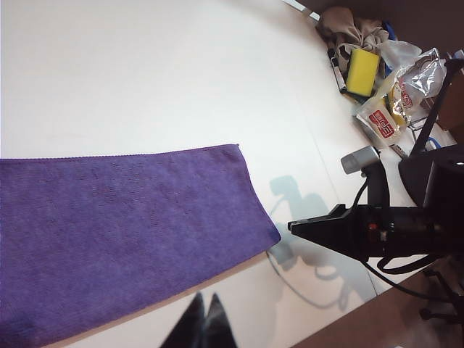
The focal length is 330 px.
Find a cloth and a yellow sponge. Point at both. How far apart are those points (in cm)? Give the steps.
Cloth: pixel (106, 235), depth ≈ 29.4 cm
Yellow sponge: pixel (363, 61), depth ≈ 82.4 cm
Offset in the image plane ≈ 54.6 cm
Depth offset = 82.4 − 29.4 = 53.0 cm
Distance = √(offset in the image plane² + depth offset²) = √(54.6² + 53.0²) = 76.1 cm
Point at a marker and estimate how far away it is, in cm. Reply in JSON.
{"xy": [342, 87], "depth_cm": 83.2}
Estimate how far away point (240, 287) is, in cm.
38.2
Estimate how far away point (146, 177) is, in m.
0.348
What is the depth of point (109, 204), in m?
0.307
